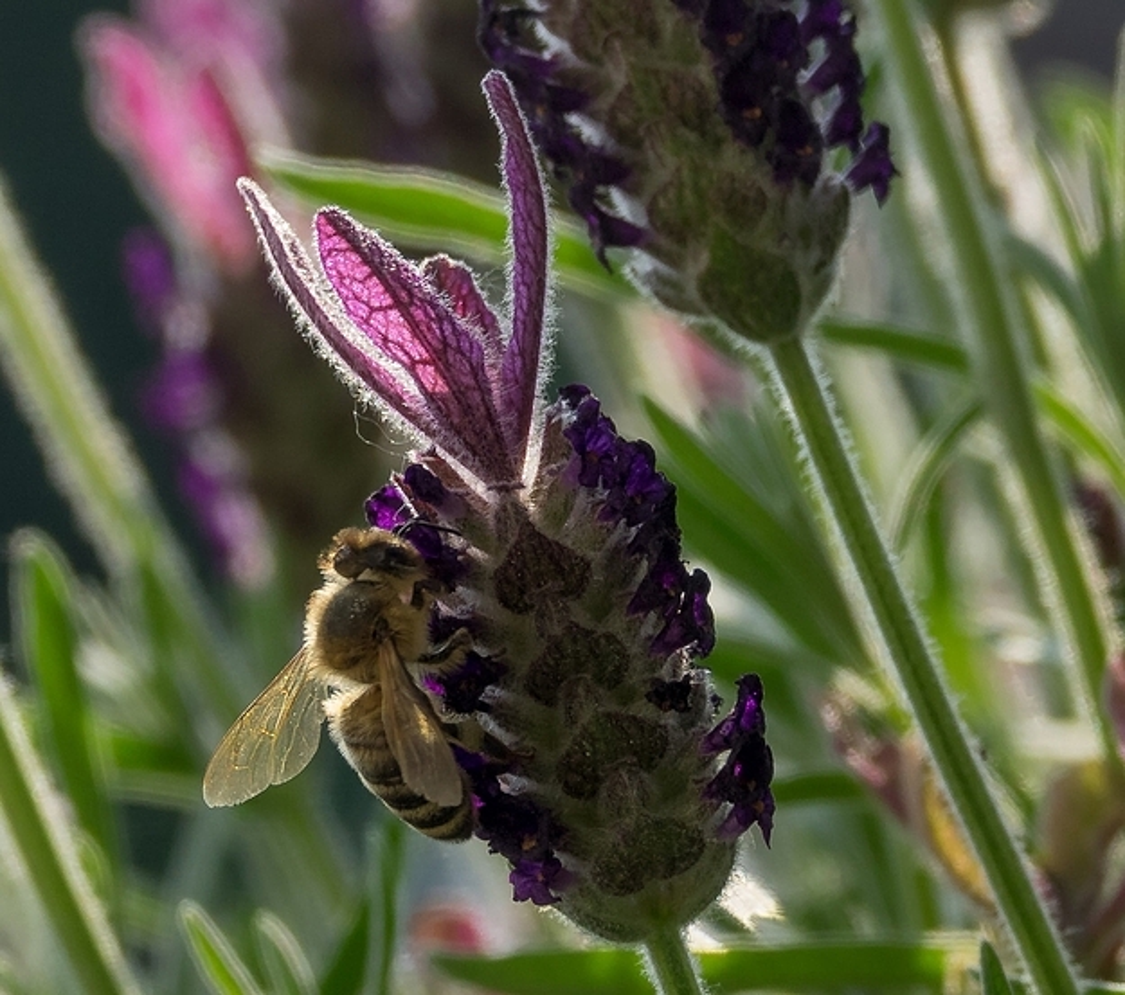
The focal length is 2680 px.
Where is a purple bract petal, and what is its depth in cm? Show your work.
Position in the image: (521, 267)
Edge pixels: (499, 72), (521, 461)
Span in pixels = √((521 − 499)² + (461 − 72)²) = 390 px
True span ≈ 1.5 cm
Depth = focal length × true span / span in pixels = 2680 × 1.5 / 390 = 10.3 cm
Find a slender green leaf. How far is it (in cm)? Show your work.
Position in the image: (722, 968)
Edge pixels: (445, 972), (963, 954)
Span in pixels = √((963 − 445)² + (972 − 954)²) = 518 px
True span ≈ 2.4 cm
Depth = focal length × true span / span in pixels = 2680 × 2.4 / 518 = 12.4 cm
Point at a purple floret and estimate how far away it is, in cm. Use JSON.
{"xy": [744, 763], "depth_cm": 10.5}
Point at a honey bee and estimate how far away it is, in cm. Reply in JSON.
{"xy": [359, 691], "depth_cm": 11.5}
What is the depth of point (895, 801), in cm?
13.4
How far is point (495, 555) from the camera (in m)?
0.104
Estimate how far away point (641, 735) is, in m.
0.103
